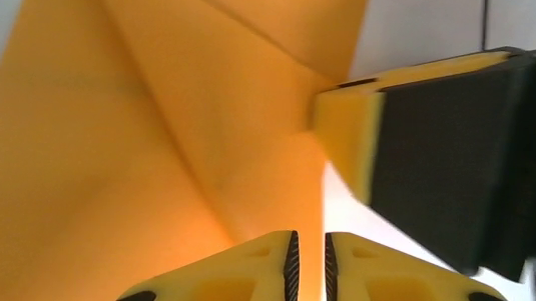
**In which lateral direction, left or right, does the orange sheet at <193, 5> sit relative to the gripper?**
left

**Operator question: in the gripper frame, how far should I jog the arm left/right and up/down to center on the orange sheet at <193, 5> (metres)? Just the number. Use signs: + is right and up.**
(-0.037, 0.045)

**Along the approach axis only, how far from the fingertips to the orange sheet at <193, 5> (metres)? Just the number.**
0.057

